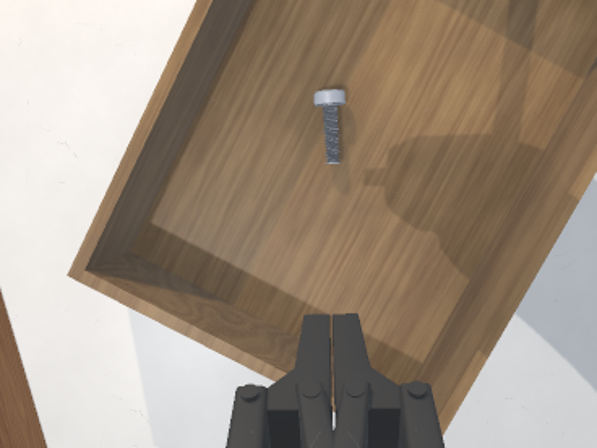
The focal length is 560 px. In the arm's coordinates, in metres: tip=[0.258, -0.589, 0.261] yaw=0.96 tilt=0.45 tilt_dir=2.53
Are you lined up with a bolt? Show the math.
Bolt: at (330, 120)
Going straight down, the gripper lands at: (329, 245)
Offset right in the image ≈ 0.002 m
Offset up in the image ≈ 0.079 m
Image right, in the arm's axes = (cos(yaw), sin(yaw)) = (cos(0.96), sin(0.96)) = (0.574, 0.819)
Image up, in the arm's axes = (-sin(yaw), cos(yaw)) = (-0.819, 0.574)
Move = offset right × image right + offset up × image up = 0.002 × (0.574, 0.819) + 0.079 × (-0.819, 0.574) = (-0.064, 0.047) m
Goal = tip + move = (0.258, -0.589) + (-0.064, 0.047) = (0.194, -0.542) m
Length of the move = √((-0.064)² + 0.047²) = 0.079 m
Lined up (within 0.02 m)? 0.079 ≥ 0.02, so no
